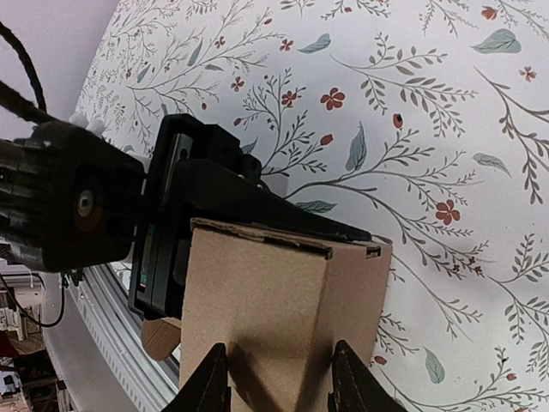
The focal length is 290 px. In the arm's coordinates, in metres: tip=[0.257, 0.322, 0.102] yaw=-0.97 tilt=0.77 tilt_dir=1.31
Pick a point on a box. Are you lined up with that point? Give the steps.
Box: at (275, 295)
Going straight down, the gripper lands at: (279, 355)
Error right in the picture ≈ 0.006 m
Error up in the picture ≈ 0.024 m
Picture right, in the arm's axes = (cos(yaw), sin(yaw)) = (cos(-0.97), sin(-0.97)) = (0.565, -0.825)
Picture up, in the arm's axes = (-sin(yaw), cos(yaw)) = (0.825, 0.565)
Move = error right · picture right + error up · picture up = 0.006 · (0.565, -0.825) + 0.024 · (0.825, 0.565) = (0.023, 0.009) m
Goal = tip + move = (0.257, 0.322) + (0.023, 0.009) = (0.280, 0.331) m
Distance to move = √(0.023² + 0.009²) = 0.025 m
Lined up (within 0.02 m)? 0.025 ≥ 0.02, so no
